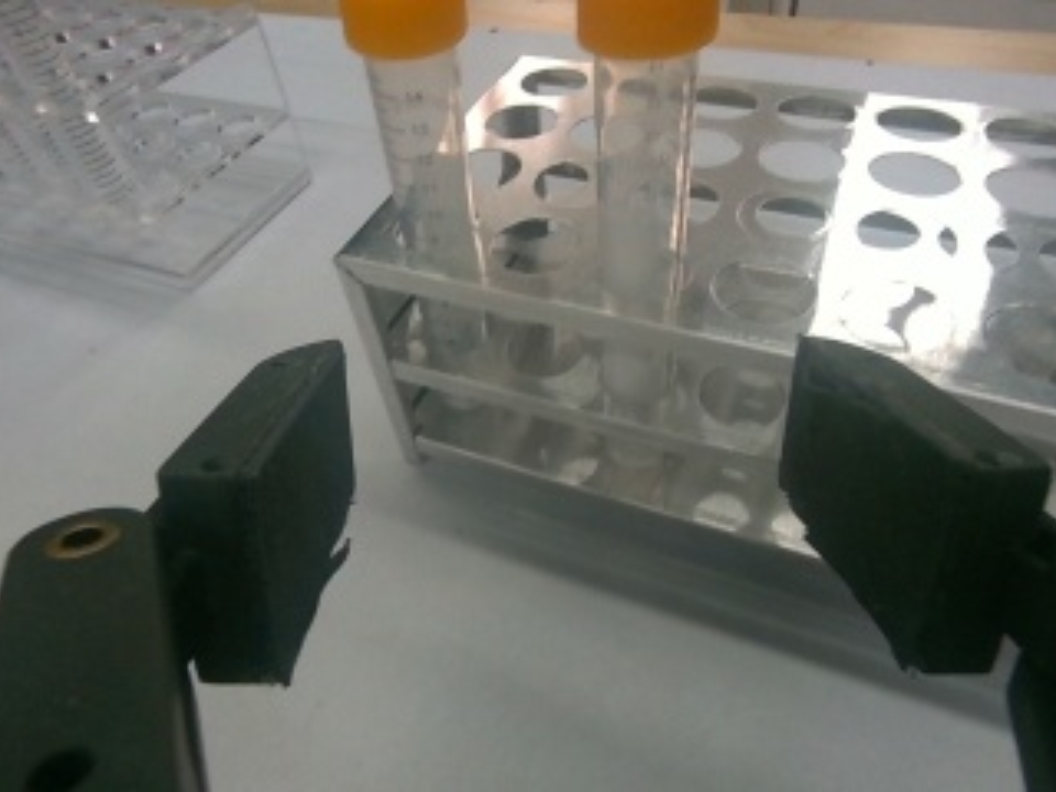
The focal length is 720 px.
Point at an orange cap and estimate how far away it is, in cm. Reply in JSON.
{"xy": [655, 37], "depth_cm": 10.1}
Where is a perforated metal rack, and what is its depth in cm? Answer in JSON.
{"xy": [971, 239], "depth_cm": 13.8}
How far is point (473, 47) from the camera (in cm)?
39.3
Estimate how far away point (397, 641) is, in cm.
17.1
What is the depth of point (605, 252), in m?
0.14
